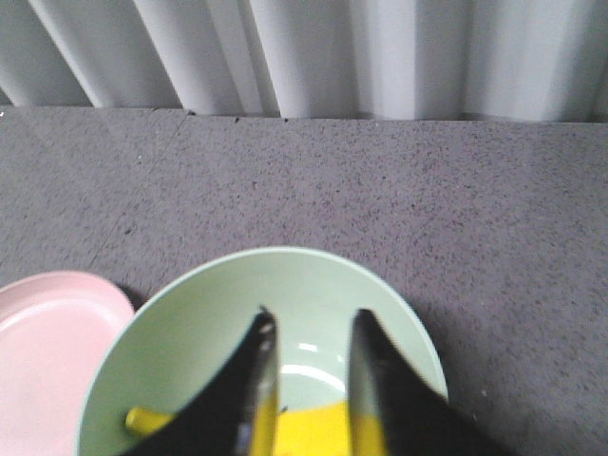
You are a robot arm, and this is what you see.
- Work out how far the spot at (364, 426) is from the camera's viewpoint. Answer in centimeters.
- 6.8 cm
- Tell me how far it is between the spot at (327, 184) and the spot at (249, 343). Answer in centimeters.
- 38.0 cm
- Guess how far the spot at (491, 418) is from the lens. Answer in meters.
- 0.302 m
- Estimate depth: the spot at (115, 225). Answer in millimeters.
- 480 mm
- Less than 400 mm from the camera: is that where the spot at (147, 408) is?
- yep
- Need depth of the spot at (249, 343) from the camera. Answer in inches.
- 3.7 in
